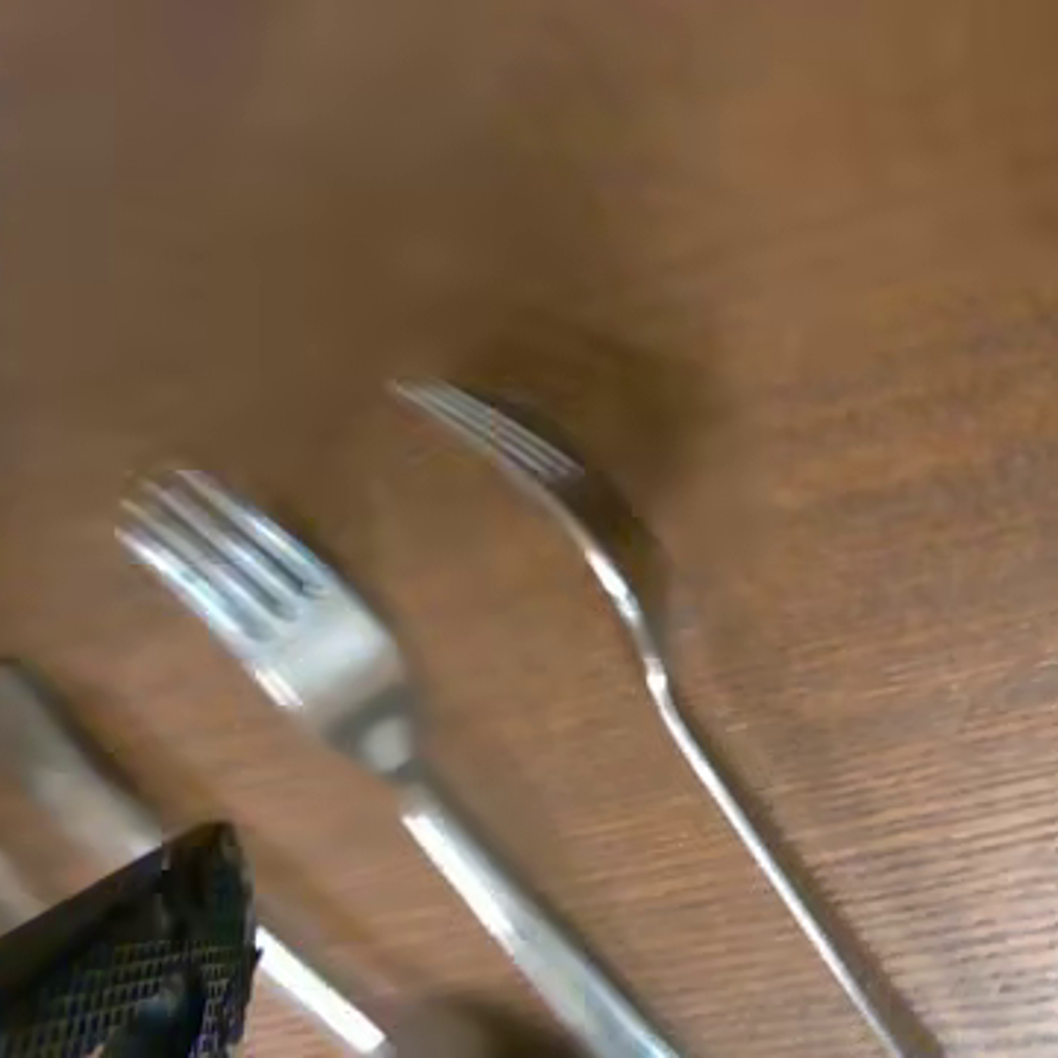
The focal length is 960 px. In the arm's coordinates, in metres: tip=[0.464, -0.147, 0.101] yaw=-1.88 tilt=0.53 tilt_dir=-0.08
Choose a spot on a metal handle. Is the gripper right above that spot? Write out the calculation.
Metal handle: pixel (577, 988)
Spot straight below the gripper: (736, 742)
Gap right in the picture ≈ -0.033 m
Gap up in the picture ≈ -0.051 m
Picture right, in the arm's axes = (cos(yaw), sin(yaw)) = (cos(-1.88), sin(-1.88)) = (-0.304, -0.953)
Picture up, in the arm's axes = (-sin(yaw), cos(yaw)) = (0.953, -0.304)
Move = gap right * picture right + gap up * picture up = -0.033 * (-0.304, -0.953) + (-0.051) * (0.953, -0.304) = (-0.039, 0.047) m
Goal = tip + move = (0.464, -0.147) + (-0.039, 0.047) = (0.425, -0.100) m
Distance to move = sqrt((-0.039)^2 + 0.047^2) = 0.061 m
Lined up (within 0.02 m)? 0.061 >= 0.02, so no
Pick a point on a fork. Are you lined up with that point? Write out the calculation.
Fork: pixel (245, 574)
Spot straight below the gripper: (736, 742)
Gap right in the picture ≈ -0.105 m
Gap up in the picture ≈ 0.033 m
Picture right, in the arm's axes = (cos(yaw), sin(yaw)) = (cos(-1.88), sin(-1.88)) = (-0.304, -0.953)
Picture up, in the arm's axes = (-sin(yaw), cos(yaw)) = (0.953, -0.304)
Move = gap right * picture right + gap up * picture up = -0.105 * (-0.304, -0.953) + 0.033 * (0.953, -0.304) = (0.063, 0.090) m
Goal = tip + move = (0.464, -0.147) + (0.063, 0.090) = (0.527, -0.057) m
Distance to move = sqrt(0.063^2 + 0.090^2) = 0.110 m
Lined up (within 0.02 m)? 0.110 >= 0.02, so no
